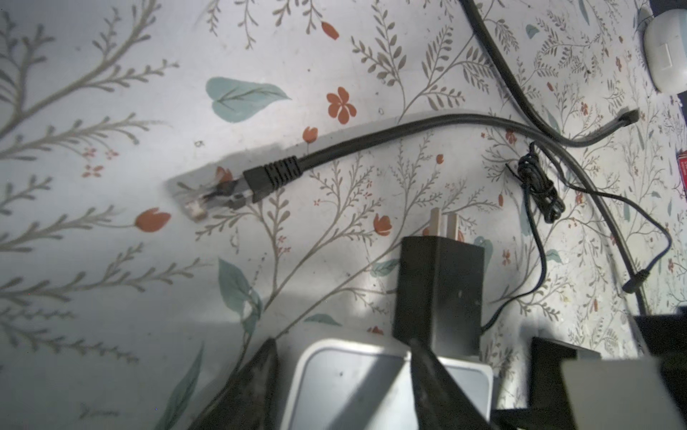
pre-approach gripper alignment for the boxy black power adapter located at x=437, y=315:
Right by 42 millimeters and up by 4 millimeters
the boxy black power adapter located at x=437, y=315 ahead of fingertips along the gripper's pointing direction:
14 millimeters
